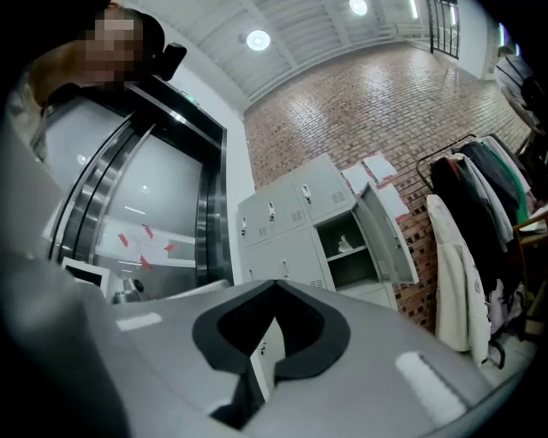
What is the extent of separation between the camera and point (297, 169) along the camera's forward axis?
3.052ft

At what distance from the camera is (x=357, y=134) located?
112.1 centimetres

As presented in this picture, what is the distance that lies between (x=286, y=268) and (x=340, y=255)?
1.078 ft

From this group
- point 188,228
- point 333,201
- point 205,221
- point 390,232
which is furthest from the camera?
point 205,221

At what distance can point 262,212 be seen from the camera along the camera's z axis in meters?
1.00

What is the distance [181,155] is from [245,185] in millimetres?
804

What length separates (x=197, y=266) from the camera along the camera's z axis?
0.86m

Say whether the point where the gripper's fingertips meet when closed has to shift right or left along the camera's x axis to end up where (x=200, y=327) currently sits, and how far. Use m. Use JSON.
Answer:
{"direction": "left", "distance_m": 0.023}

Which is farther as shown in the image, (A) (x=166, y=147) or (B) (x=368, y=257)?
(A) (x=166, y=147)

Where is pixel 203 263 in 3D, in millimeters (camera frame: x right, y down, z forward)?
(-564, 358, 910)

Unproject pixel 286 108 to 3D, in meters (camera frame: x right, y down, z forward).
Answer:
(0.203, -1.994, 1.937)

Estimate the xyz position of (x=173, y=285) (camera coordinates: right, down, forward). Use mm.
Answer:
(-664, 443, 657)

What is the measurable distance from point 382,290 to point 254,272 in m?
0.78

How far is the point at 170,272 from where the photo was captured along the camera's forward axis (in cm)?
68.2

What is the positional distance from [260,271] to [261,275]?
30 millimetres

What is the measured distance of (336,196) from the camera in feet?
2.38

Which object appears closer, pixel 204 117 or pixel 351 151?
pixel 351 151

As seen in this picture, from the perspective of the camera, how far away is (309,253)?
0.72 meters

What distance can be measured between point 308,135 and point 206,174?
1.34 meters

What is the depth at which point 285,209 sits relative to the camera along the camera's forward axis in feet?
2.94

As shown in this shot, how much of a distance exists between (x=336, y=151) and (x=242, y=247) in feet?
4.38

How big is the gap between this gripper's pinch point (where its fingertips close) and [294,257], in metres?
0.69

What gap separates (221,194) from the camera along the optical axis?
109.1 centimetres

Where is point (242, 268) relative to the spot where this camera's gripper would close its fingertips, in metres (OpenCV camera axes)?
(-0.246, 0.343, 0.848)

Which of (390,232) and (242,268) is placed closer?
(390,232)

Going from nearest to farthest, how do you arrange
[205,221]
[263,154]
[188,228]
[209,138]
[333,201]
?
1. [333,201]
2. [188,228]
3. [205,221]
4. [209,138]
5. [263,154]

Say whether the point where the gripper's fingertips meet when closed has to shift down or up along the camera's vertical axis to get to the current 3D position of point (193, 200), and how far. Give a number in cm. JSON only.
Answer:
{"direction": "up", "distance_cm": 20.9}
